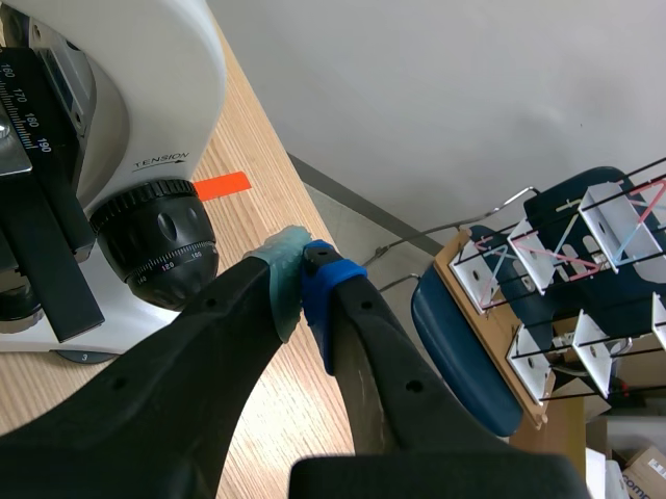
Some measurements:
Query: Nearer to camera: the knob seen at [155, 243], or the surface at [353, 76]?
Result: knob seen at [155, 243]
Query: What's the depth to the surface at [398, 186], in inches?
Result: 55.3
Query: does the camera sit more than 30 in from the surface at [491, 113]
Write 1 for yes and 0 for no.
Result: 1
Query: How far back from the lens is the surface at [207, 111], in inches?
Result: 6.6
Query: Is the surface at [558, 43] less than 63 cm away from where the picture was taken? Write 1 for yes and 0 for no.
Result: 0
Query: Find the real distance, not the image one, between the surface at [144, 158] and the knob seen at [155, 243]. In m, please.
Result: 0.040
